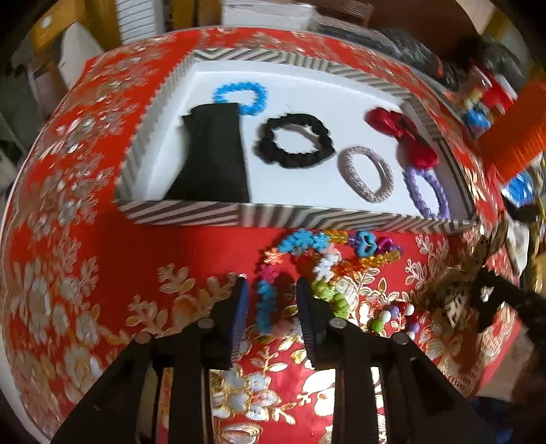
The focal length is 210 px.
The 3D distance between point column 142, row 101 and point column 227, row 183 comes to 19.4 centimetres.
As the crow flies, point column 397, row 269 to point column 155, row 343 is 17.3 centimetres.
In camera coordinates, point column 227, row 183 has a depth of 12.1 centimetres.
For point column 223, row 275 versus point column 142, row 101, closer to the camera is point column 223, row 275.
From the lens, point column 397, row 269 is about 15.1 centimetres away.
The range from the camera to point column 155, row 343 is 6.5 centimetres.
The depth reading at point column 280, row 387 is 10.9 centimetres.
